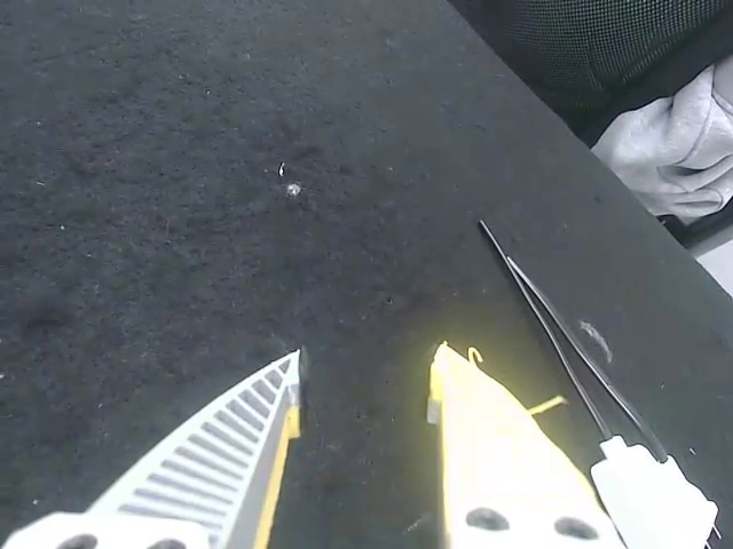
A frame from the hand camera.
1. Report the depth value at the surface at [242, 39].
Its depth is about 27.0cm.
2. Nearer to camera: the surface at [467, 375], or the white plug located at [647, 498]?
The surface at [467, 375] is closer to the camera.
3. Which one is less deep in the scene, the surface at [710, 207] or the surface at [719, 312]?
The surface at [719, 312], it seems.
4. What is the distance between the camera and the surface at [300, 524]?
It's 17.8cm away.
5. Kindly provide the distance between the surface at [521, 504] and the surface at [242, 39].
I'd say 25.9cm.
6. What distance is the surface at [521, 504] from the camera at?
Somewhere near 7.9cm.
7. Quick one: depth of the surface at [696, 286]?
36.1cm from the camera.
